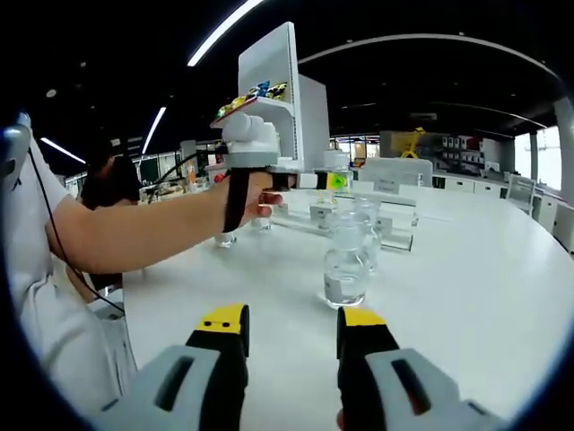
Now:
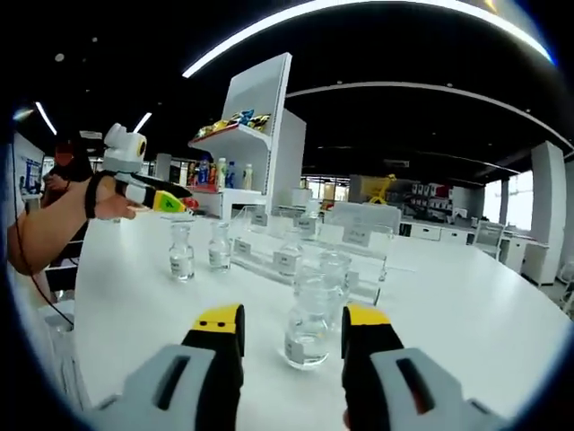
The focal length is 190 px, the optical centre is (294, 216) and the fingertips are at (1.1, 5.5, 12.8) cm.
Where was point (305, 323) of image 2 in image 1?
[342, 265]
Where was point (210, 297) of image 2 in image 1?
[253, 258]
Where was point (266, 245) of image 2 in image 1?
[303, 202]
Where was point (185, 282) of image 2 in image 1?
[228, 246]
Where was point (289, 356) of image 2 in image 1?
[328, 298]
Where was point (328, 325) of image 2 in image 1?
[364, 263]
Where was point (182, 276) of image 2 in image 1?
[225, 241]
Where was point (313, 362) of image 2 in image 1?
[351, 303]
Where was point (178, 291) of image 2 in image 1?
[222, 257]
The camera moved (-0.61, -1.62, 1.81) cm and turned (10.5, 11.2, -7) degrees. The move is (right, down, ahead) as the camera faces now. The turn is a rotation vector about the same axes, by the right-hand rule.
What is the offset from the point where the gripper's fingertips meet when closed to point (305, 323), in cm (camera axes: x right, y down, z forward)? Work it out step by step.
Match in image 1: (342, 265)
Lens distortion: too large to triangulate
Estimated depth ≈ 13.6 cm
Right of the camera ≈ 0.9 cm
Down from the camera ≈ 8.7 cm
From the fingertips = (right, down, depth) - fingertips = (0.9, 8.7, 13.6) - (1.1, 5.5, 12.8) = (-0.2, 3.2, 0.8) cm
Would the fingertips close on that exact spot? no
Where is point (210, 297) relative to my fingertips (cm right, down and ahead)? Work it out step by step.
Match in image 1: (253, 258)
Lens distortion: too large to triangulate
Estimated depth ≈ 24.0 cm
Right of the camera ≈ -12.4 cm
Down from the camera ≈ 12.0 cm
From the fingertips = (right, down, depth) - fingertips = (-12.4, 12.0, 24.0) - (1.1, 5.5, 12.8) = (-13.5, 6.5, 11.2) cm
Would the fingertips close on that exact spot? no
